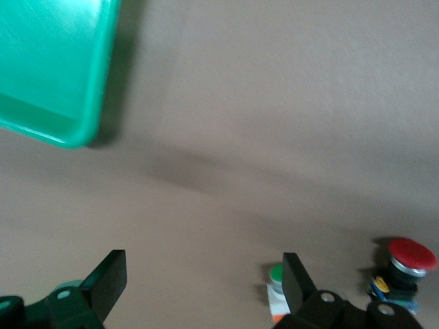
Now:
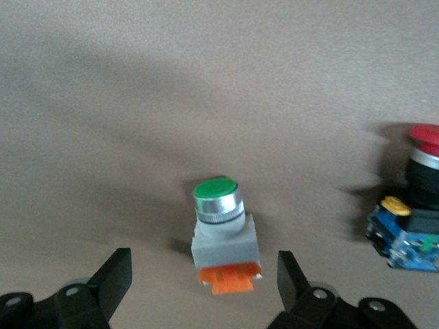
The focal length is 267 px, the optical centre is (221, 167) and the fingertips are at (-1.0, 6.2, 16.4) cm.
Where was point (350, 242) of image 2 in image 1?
[357, 295]
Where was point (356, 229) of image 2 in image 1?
[360, 288]
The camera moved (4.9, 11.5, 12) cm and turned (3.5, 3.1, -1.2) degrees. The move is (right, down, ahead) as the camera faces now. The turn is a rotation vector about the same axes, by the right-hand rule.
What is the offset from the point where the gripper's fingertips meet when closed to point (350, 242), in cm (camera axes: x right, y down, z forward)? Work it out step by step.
Same point in image 1: (357, 295)
Lens distortion: small
Corrected for the turn = (357, 295) rotated by (-3.5, -3.1, 1.2) degrees = (340, 315)
Disparity in y = 315 - 242 = 73 px
Pixels from centre = 315 - 167 = 148 px
Depth = (focal length * move down - pixels from centre * move ahead) / disparity = (267 * 11.5 - 148 * 12) / 73 = (3070.5 - 1776) / 73 = 1294.5 / 73 = 17.7 cm
Right of the camera = (x - centre x) * depth / focal length = (350 - 221) * 17.7 / 267 = 8.6 cm
Down from the camera = (y - centre y) * depth / focal length = (242 - 167) * 17.7 / 267 = 5.0 cm
Offset = (right, down, depth) - fingertips = (8.6, 5.0, 17.7) - (-1.0, 6.2, 16.4) = (9.6, -1.2, 1.3) cm
Would closing now pinch that exact spot? no
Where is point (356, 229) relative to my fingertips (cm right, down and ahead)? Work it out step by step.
Same point in image 1: (360, 288)
Lens distortion: small
Corrected for the turn = (360, 288) rotated by (-3.5, -3.1, 1.2) degrees = (343, 308)
Disparity in y = 308 - 229 = 79 px
Pixels from centre = 308 - 167 = 141 px
Depth = (focal length * move down - pixels from centre * move ahead) / disparity = (267 * 11.5 - 141 * 12) / 79 = (3070.5 - 1692) / 79 = 1378.5 / 79 = 17.4 cm
Right of the camera = (x - centre x) * depth / focal length = (356 - 221) * 17.4 / 267 = 8.8 cm
Down from the camera = (y - centre y) * depth / focal length = (229 - 167) * 17.4 / 267 = 4.0 cm
Offset = (right, down, depth) - fingertips = (8.8, 4.0, 17.4) - (-1.0, 6.2, 16.4) = (9.8, -2.2, 1.0) cm
Would closing now pinch that exact spot? no
